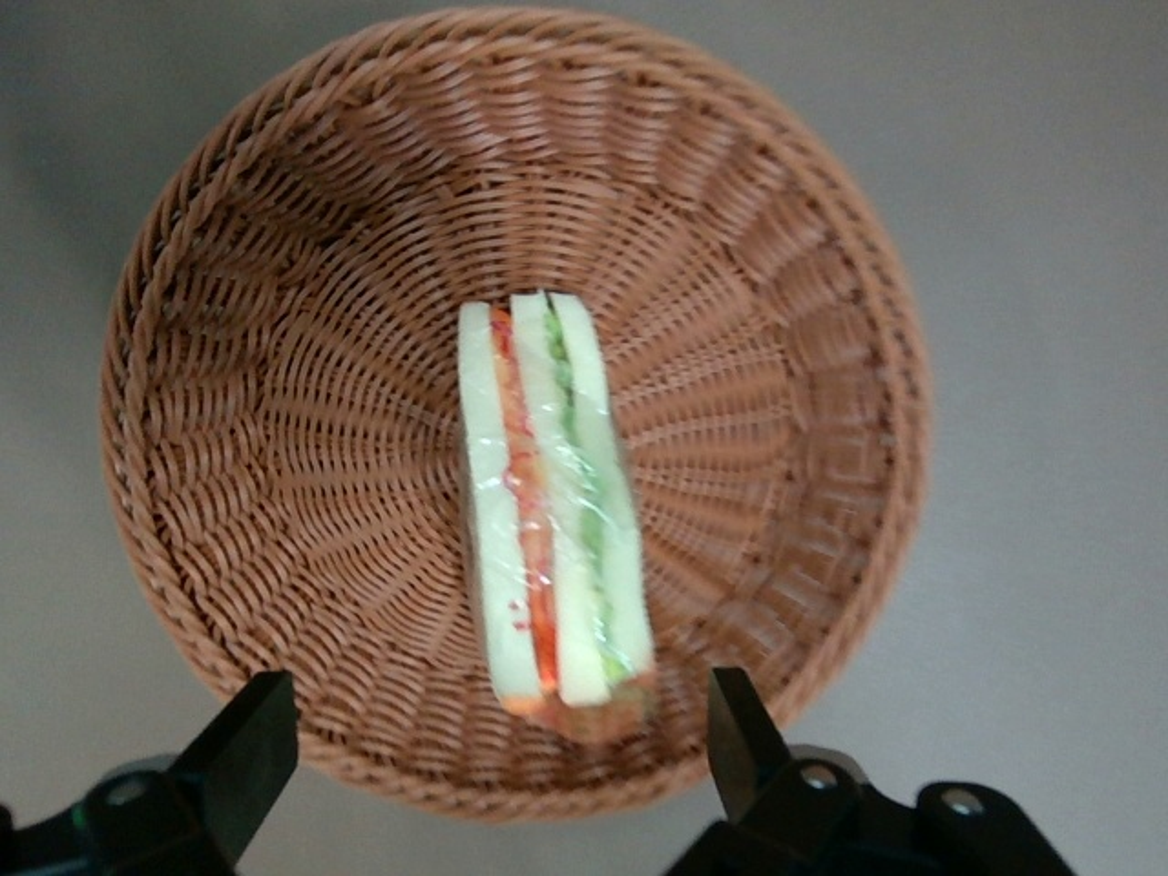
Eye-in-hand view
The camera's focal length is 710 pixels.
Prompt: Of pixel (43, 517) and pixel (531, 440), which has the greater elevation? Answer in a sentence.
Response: It's pixel (531, 440).

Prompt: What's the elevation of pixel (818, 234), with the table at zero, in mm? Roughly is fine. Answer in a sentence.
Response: Its height is 44mm.

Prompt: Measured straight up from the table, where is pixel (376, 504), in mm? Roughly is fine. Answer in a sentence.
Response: Its height is 16mm.

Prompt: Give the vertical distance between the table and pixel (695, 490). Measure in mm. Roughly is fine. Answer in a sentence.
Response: Its height is 15mm.

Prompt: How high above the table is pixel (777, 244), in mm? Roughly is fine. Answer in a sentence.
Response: It's 30mm up.

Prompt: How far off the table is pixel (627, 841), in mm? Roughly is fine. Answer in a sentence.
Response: It's 0mm up.

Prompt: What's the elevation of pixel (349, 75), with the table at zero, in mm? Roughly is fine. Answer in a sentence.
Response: It's 54mm up.

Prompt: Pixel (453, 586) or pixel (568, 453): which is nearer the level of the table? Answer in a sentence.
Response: It's pixel (453, 586).

